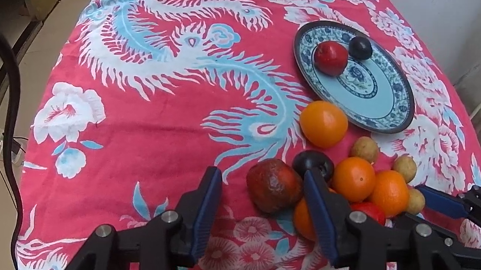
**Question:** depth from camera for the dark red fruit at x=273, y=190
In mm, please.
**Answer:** ~114 mm

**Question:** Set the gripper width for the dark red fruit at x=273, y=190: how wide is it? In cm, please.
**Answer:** ~3.0 cm

